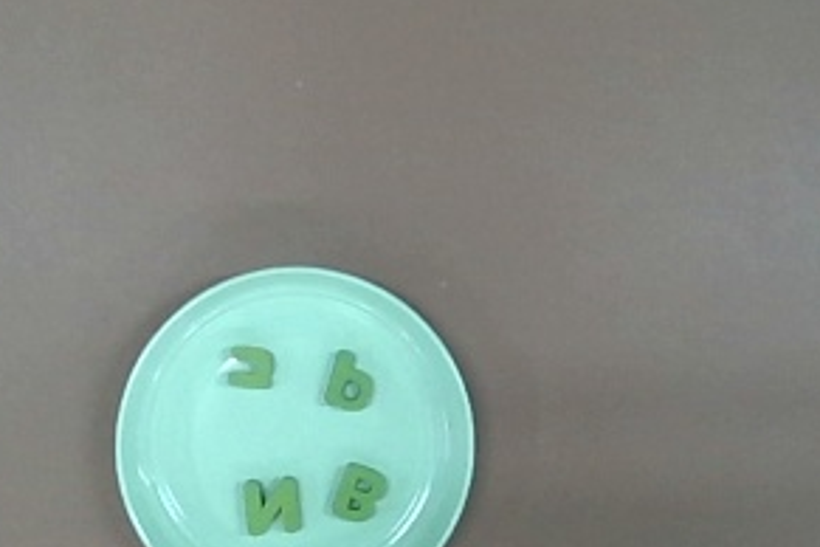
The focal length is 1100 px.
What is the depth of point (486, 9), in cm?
64.6
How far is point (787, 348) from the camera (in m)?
0.650
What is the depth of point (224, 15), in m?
0.639
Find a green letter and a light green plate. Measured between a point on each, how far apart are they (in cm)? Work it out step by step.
Green letter: at (266, 506), depth ~ 62.4 cm
Light green plate: at (297, 424), depth ~ 63.1 cm
Offset across the image ~ 4.9 cm
Depth offset = 63.1 - 62.4 = 0.7 cm
Total distance = sqrt(offset across the image**2 + depth offset**2) = sqrt(4.9**2 + 0.7**2) = 4.9 cm
